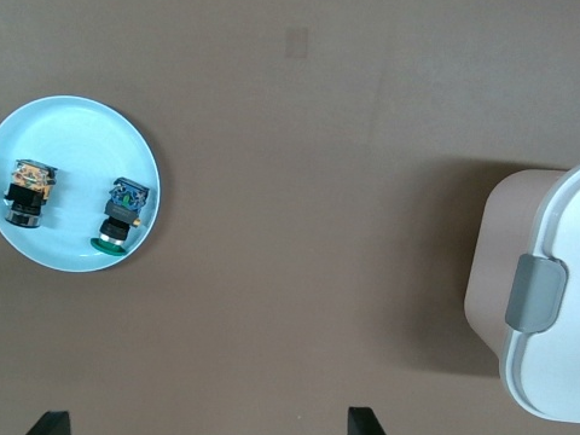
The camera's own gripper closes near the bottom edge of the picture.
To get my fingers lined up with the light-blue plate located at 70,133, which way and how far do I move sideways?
left 0.170 m
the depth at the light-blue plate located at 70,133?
0.490 m
